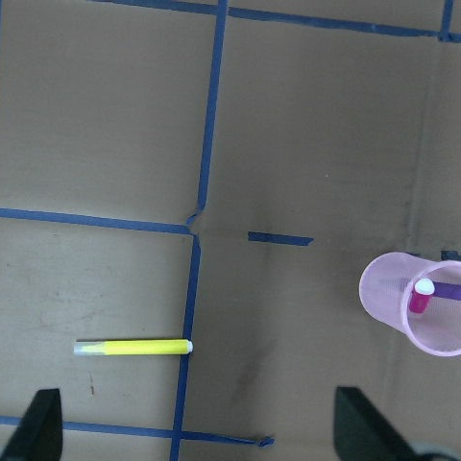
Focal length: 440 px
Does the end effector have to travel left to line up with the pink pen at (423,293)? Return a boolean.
False
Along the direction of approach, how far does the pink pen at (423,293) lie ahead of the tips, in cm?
27.8
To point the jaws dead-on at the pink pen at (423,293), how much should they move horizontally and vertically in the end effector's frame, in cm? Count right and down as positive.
24.3, 3.3
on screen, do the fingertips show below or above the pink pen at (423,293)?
Below
